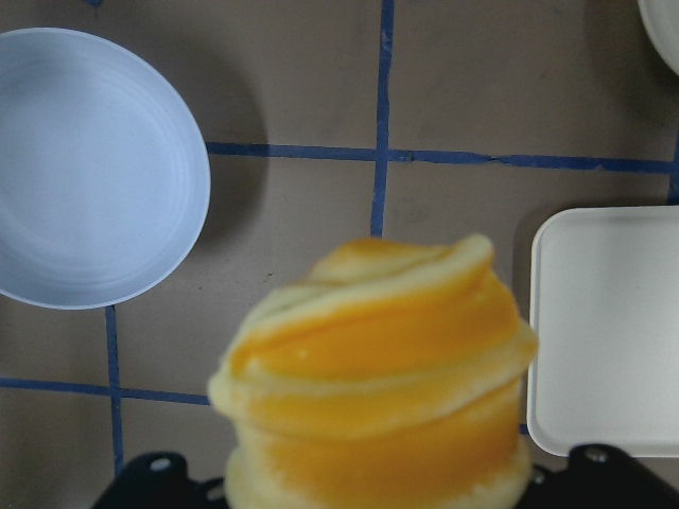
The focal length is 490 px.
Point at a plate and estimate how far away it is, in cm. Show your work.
Position in the image: (104, 169)
Endpoints: (105, 39), (105, 304)
Apparent span = 304 - 39 = 265 px
Physical span ≈ 21.8 cm
Distance = focal length * physical span / apparent span = 490 * 21.8 / 265 = 40.3 cm
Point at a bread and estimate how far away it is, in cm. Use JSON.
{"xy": [378, 432], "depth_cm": 18.6}
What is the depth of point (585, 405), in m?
0.434
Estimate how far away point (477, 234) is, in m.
0.417
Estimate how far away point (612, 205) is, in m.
0.401
